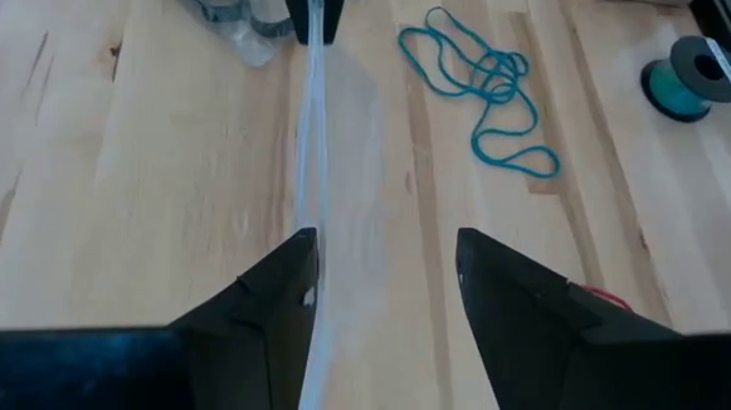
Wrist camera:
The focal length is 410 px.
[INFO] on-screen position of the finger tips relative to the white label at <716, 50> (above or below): below
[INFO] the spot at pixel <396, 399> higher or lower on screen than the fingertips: lower
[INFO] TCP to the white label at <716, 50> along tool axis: 10.7in
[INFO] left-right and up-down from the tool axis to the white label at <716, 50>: 11.8in to the right / 1.5in up
